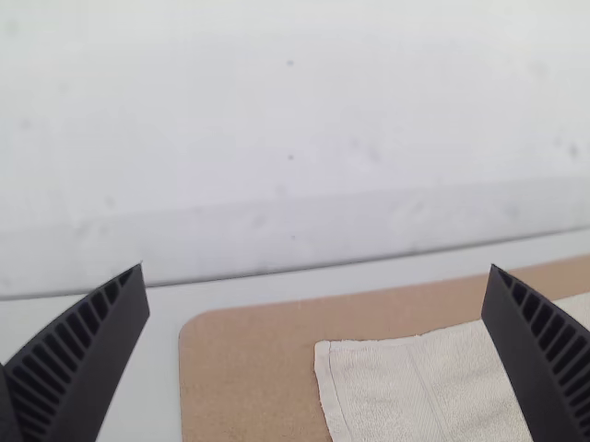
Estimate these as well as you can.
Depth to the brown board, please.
around 0.399 meters

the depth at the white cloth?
around 0.387 meters

